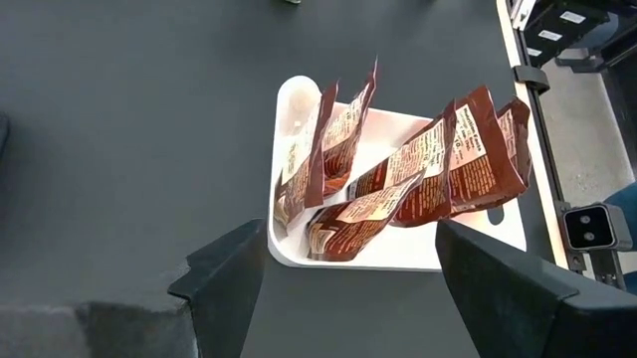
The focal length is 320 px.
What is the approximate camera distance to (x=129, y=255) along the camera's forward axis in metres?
0.242

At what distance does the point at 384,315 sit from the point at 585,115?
2.133 meters

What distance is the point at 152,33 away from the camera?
0.311 m

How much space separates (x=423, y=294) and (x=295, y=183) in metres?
0.179

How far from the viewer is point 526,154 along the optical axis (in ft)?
0.708

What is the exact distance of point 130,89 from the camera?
28.6cm

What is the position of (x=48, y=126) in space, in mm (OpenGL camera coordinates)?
(-220, 45, -257)

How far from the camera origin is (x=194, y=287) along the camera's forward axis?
6.3cm

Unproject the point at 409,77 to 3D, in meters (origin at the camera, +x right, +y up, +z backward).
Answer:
(0.105, 0.126, -0.384)

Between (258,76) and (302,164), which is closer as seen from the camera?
(302,164)

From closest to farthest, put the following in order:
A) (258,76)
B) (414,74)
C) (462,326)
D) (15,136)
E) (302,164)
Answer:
(302,164)
(15,136)
(462,326)
(258,76)
(414,74)

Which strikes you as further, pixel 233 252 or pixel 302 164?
pixel 302 164

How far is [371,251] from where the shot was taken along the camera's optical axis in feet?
0.961

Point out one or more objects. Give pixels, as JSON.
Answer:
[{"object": "packets", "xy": [398, 179]}]

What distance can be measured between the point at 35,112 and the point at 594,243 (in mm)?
534

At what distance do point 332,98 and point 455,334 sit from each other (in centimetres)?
24.2

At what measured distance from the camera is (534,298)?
0.207 feet

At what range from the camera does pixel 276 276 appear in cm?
26.5
